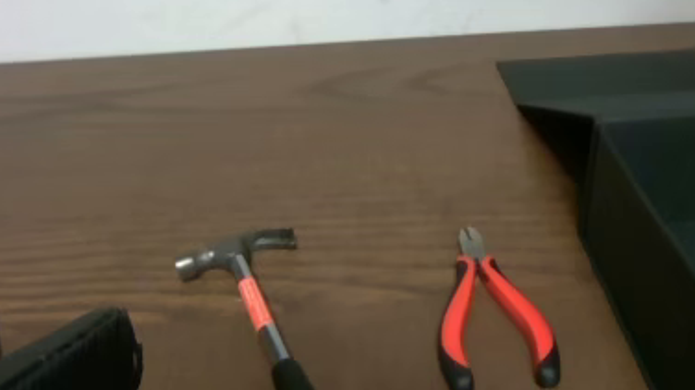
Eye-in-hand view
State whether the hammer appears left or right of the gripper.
Left
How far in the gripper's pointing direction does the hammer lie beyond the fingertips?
7.9 in
